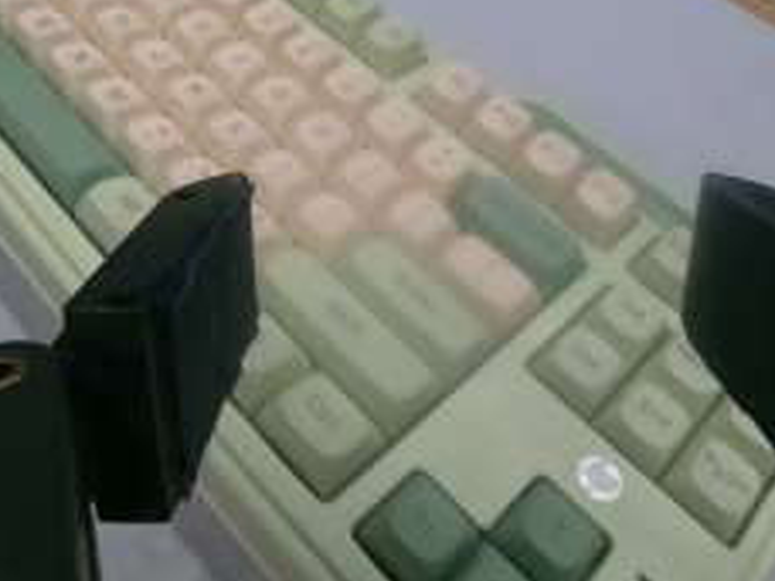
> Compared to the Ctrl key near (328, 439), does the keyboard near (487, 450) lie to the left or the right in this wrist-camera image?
Right
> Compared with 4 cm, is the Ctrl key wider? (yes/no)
No
